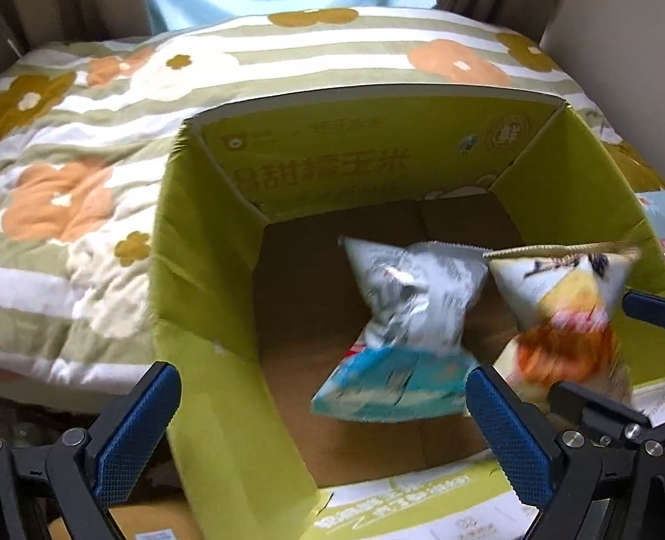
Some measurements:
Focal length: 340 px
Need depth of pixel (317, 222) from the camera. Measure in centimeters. 28.4 cm.
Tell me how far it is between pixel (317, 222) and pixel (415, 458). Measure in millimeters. 203 mm.
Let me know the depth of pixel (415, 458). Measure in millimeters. 210 mm.
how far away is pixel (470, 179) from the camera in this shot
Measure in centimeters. 28.6 cm.
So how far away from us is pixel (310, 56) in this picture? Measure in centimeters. 71.2 cm.
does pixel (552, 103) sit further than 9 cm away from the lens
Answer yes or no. Yes.
